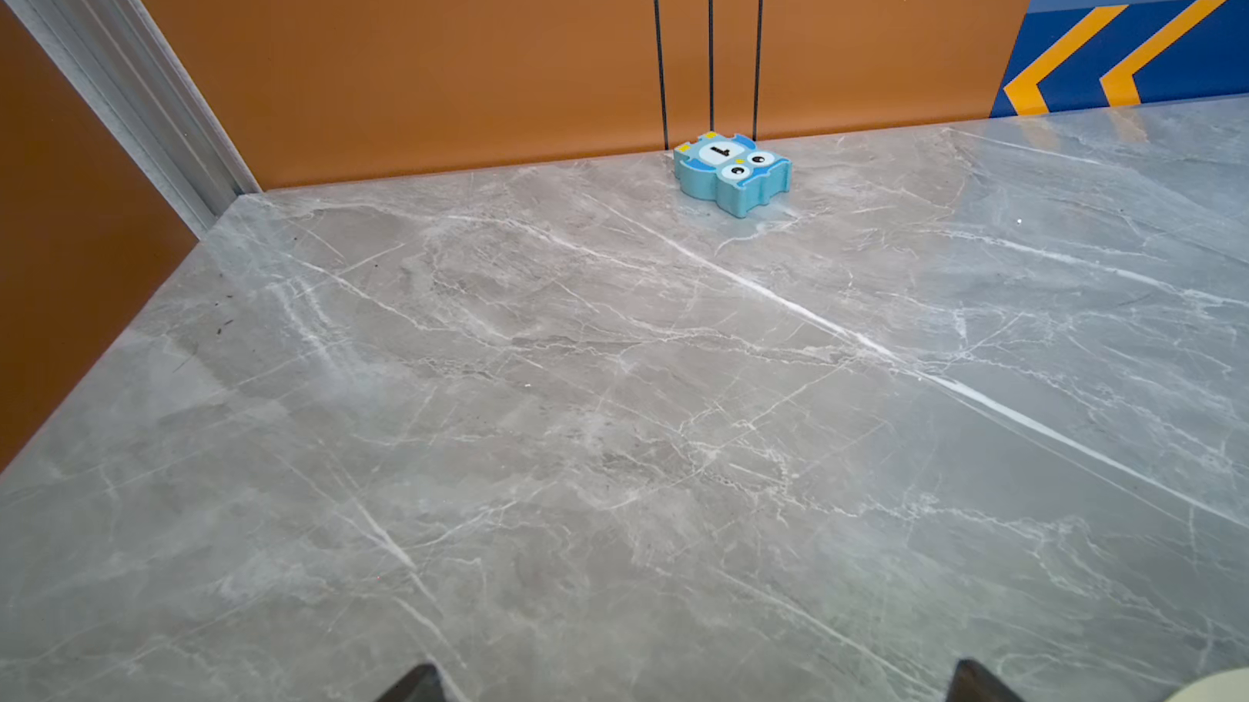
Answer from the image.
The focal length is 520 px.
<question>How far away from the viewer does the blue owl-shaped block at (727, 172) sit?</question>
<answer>32.0 cm.</answer>
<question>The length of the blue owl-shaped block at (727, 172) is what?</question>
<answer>7.5 cm.</answer>
